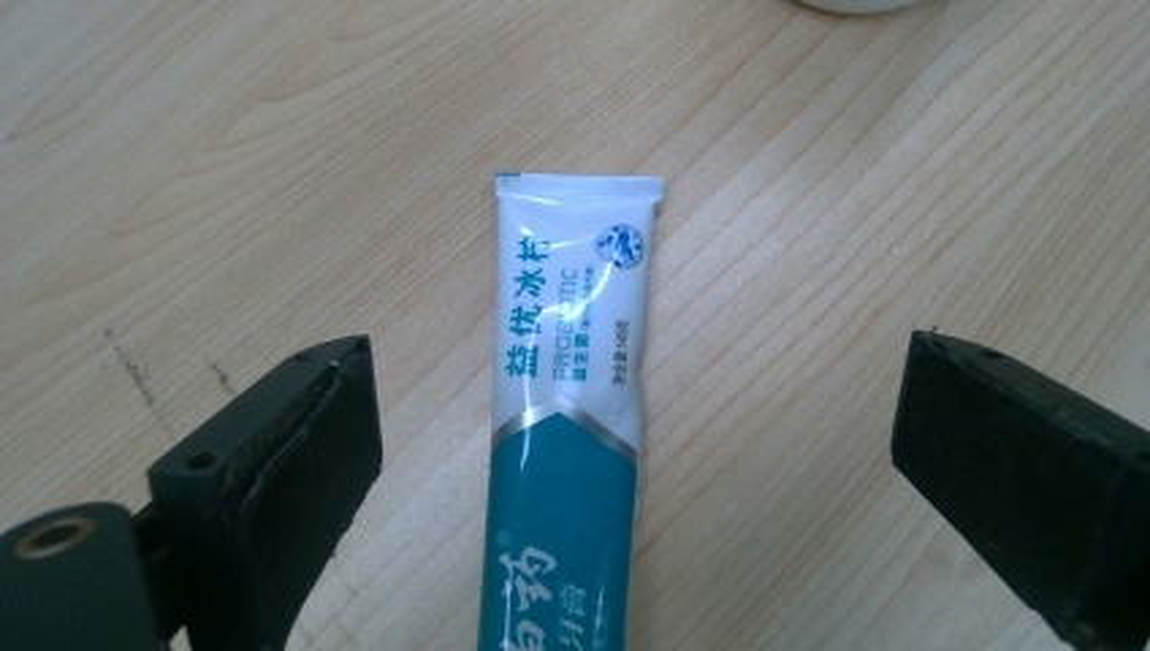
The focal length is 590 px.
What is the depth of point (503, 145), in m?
0.18
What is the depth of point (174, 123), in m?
0.19
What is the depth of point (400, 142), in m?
0.18
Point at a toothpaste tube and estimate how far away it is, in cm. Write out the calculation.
Location: (576, 221)
Opposite edges: (493, 410), (642, 416)
Span in pixels = sqrt((642 - 493)^2 + (416 - 410)^2) = 149 px
Physical span: about 3.6 cm
Distance = focal length * physical span / span in pixels = 590 * 3.6 / 149 = 14.3 cm
